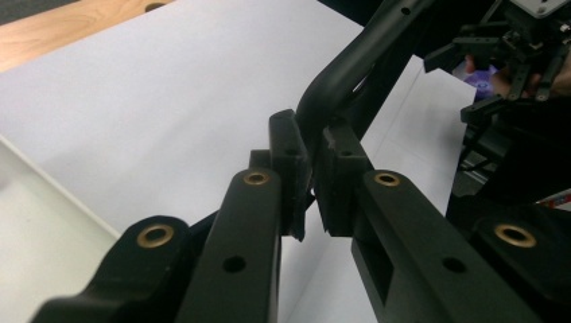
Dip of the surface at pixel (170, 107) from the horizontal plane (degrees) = 0 degrees
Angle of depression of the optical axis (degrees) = 53 degrees
